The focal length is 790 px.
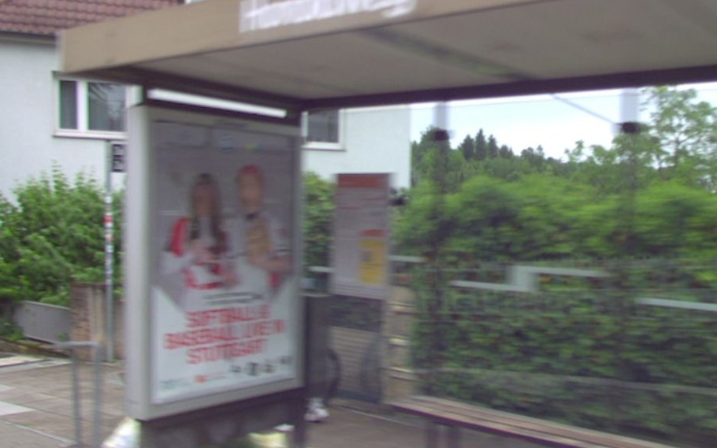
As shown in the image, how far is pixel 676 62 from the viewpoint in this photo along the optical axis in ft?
12.9

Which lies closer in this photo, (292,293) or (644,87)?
(644,87)

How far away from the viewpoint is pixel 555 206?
666 cm

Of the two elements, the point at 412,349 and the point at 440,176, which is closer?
the point at 440,176

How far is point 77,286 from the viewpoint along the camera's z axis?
40.0 ft

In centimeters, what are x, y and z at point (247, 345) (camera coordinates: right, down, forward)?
(-75, 81, 544)

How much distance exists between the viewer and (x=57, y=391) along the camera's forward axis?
382 inches

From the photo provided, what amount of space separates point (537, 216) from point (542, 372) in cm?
133

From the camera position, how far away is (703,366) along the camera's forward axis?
5.80m

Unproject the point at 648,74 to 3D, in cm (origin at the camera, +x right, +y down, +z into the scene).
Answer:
(153, -77, 405)

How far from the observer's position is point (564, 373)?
6516 millimetres

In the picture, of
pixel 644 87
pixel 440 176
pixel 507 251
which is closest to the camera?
pixel 644 87

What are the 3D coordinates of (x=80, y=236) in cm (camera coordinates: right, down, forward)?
(-426, 20, 1264)

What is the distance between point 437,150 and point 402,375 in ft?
11.7

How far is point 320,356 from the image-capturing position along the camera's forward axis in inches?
230

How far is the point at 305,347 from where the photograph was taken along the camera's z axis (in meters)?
5.80

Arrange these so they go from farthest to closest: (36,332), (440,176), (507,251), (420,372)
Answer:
1. (36,332)
2. (420,372)
3. (507,251)
4. (440,176)

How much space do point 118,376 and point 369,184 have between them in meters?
6.51

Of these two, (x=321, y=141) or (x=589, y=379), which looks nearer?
(x=321, y=141)

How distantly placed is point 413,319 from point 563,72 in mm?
3871

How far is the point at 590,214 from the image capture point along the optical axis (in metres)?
6.43

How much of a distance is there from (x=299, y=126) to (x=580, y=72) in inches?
85.1

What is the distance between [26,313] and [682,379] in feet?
37.1
